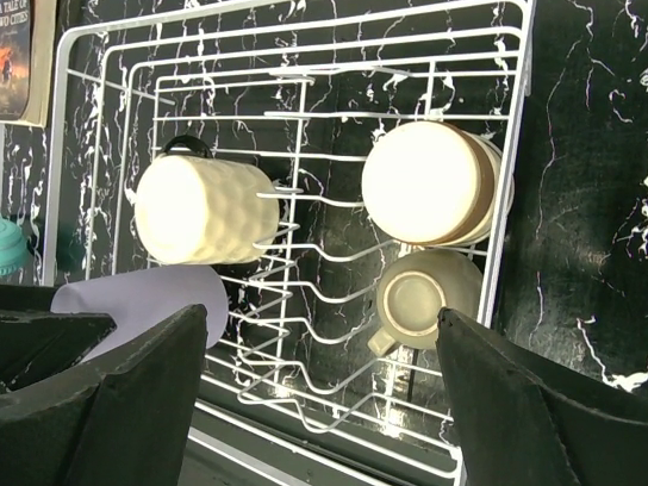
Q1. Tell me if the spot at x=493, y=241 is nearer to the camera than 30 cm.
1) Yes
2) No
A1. 1

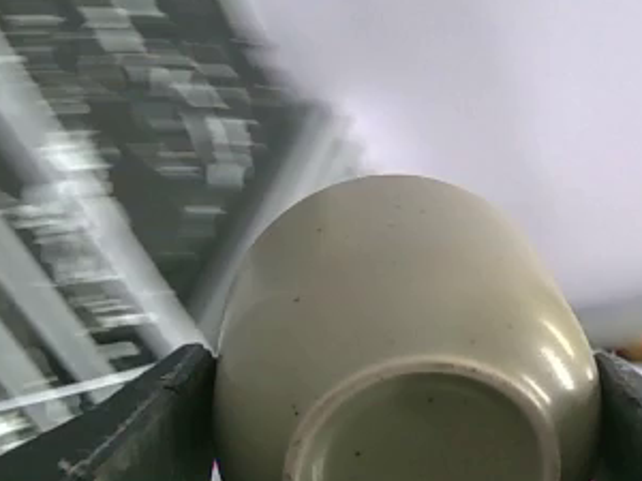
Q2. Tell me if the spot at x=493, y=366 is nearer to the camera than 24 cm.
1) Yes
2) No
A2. 1

